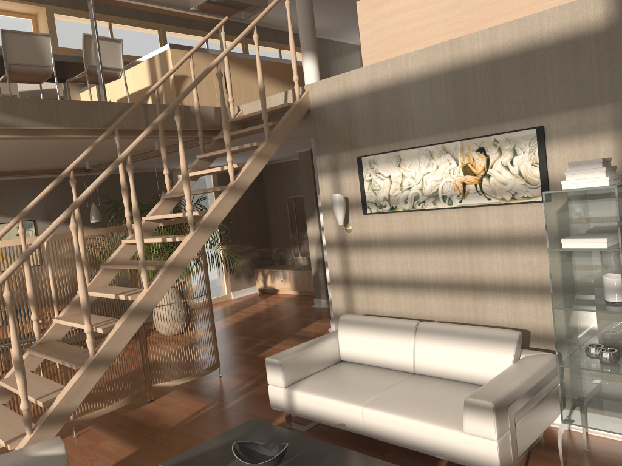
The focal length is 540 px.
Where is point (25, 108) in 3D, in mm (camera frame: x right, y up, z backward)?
(-2176, 946, -4101)

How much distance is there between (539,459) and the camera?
10.6 feet

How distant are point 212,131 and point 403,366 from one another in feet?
9.87

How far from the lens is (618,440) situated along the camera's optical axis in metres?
3.34

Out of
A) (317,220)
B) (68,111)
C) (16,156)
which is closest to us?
(68,111)

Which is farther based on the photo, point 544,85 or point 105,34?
point 105,34

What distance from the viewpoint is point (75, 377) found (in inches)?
130

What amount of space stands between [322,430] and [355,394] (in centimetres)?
61

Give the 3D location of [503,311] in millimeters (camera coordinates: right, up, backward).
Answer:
(1360, -555, -3800)

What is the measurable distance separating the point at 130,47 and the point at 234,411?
6.34m

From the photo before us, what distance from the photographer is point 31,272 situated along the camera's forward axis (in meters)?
3.98

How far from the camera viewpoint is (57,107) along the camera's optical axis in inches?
168

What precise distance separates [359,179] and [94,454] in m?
2.94

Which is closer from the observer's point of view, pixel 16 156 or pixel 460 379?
pixel 460 379

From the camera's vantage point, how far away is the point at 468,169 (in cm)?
383

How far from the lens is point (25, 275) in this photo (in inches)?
156

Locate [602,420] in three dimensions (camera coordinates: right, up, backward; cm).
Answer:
(159, -102, -293)

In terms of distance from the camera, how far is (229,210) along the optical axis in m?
4.13

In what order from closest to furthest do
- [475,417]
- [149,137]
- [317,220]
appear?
[475,417]
[149,137]
[317,220]

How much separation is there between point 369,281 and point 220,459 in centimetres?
205

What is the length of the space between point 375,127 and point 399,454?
244cm

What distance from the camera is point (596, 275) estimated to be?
10.1 ft

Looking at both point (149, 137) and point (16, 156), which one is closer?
point (149, 137)
